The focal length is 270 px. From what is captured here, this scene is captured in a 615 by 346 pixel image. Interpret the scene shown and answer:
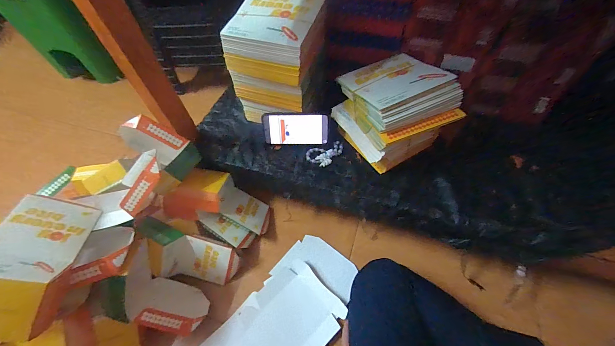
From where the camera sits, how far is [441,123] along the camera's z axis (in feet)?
1.672

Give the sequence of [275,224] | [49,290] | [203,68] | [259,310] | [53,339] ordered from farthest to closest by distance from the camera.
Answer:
1. [203,68]
2. [275,224]
3. [259,310]
4. [53,339]
5. [49,290]

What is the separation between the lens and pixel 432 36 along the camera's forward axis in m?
0.570

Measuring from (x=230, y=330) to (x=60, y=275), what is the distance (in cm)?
32.1

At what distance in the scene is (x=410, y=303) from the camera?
19.63 inches

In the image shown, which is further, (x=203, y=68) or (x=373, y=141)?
(x=203, y=68)

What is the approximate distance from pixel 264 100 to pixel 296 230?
334 millimetres

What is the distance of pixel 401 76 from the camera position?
1.762ft

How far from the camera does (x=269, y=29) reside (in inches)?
20.66

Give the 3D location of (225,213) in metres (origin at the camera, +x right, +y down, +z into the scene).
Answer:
(-0.189, 0.093, 0.614)

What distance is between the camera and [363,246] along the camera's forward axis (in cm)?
66.0

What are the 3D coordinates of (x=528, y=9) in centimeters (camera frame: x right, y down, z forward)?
(40.0, -29.6, 48.1)

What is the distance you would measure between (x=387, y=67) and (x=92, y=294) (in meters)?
0.723

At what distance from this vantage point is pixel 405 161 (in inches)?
22.92

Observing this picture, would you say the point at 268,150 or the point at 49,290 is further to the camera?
the point at 268,150

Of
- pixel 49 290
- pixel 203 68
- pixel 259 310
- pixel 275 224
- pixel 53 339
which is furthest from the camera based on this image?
pixel 203 68

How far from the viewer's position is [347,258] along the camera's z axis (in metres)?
0.643

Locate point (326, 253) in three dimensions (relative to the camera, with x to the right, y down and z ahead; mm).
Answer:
(47, 194, 641)

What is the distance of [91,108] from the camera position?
117.7 cm

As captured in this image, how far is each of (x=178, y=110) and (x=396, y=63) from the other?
0.487m

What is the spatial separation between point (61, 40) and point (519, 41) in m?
1.461

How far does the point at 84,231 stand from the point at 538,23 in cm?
87.6

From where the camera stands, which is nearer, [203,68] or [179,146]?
[179,146]
